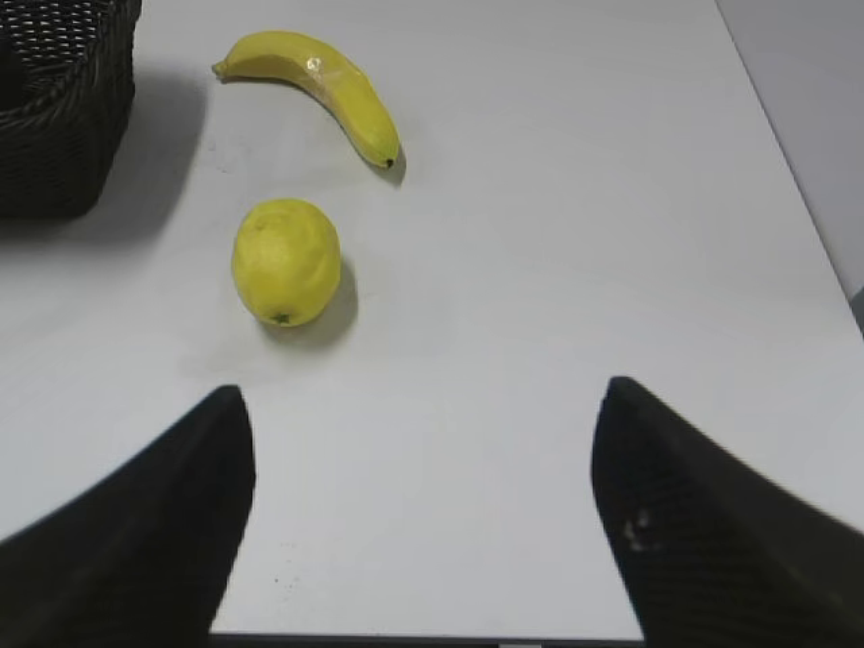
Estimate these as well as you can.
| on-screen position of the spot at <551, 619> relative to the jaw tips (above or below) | Below. |
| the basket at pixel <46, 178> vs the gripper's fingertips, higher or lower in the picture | Higher. |
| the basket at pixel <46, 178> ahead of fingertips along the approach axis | 12 inches. |
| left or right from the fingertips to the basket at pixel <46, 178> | Left. |
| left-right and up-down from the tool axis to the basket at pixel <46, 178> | Left by 9 inches; down by 1 inch. |
